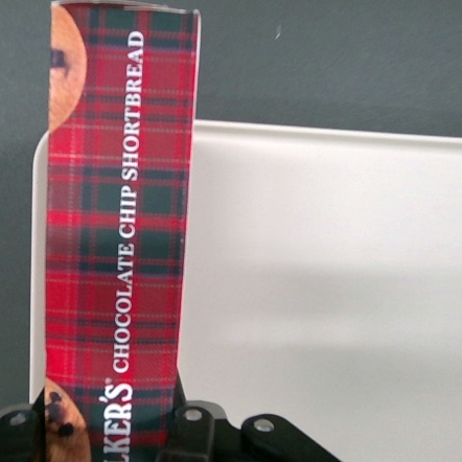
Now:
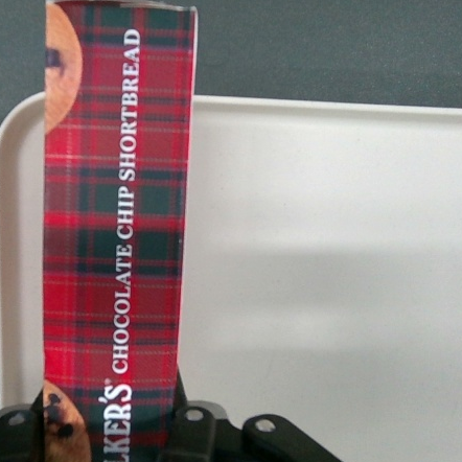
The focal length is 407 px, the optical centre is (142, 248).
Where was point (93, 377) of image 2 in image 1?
moved
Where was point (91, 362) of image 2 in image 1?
moved
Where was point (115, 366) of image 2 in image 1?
moved
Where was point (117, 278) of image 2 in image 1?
moved
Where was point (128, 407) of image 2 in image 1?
moved
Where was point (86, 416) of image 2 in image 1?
moved
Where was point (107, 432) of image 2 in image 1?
moved
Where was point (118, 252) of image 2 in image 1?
moved
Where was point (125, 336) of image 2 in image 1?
moved
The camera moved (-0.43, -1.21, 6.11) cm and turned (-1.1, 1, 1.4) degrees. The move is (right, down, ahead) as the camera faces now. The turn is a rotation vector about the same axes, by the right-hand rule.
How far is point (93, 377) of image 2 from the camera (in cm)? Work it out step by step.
Same point in image 1: it moved, so can't triangulate
Depth by eye ≈ 11.7 cm
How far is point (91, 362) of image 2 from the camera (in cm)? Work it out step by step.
Same point in image 1: it moved, so can't triangulate
Depth by eye ≈ 11.6 cm
